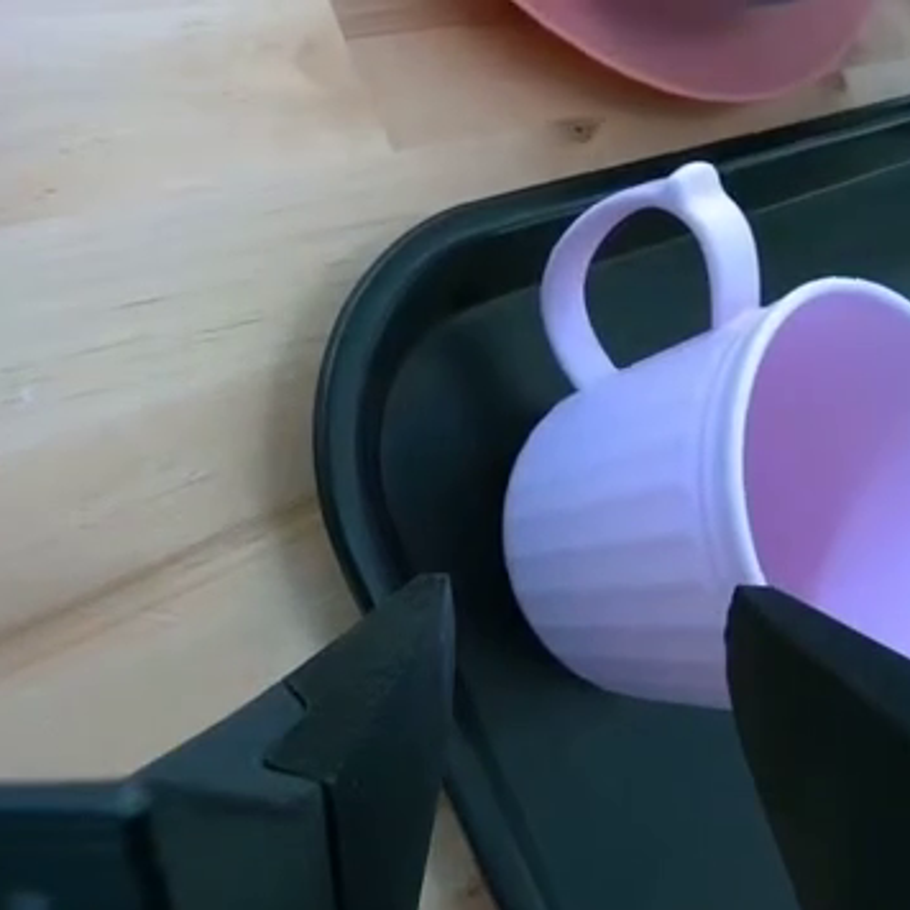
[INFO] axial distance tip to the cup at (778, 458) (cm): 10.0
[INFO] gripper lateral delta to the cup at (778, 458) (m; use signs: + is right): 0.056
